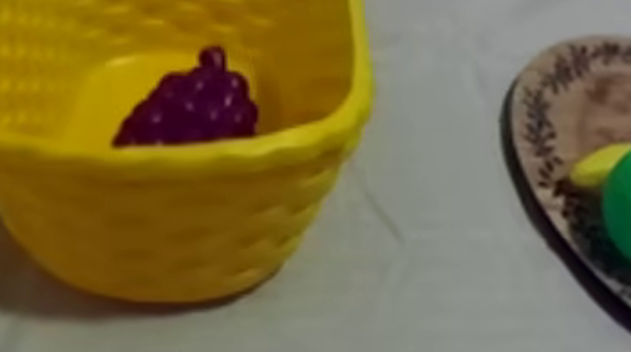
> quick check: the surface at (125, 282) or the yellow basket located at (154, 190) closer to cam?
yellow basket located at (154, 190)
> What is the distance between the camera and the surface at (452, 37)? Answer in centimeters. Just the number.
53.1
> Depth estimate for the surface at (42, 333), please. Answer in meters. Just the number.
0.312
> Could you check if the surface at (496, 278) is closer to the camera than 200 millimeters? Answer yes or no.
No.
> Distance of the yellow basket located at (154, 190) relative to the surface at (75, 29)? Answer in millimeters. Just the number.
217
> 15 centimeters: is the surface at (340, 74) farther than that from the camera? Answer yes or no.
Yes.
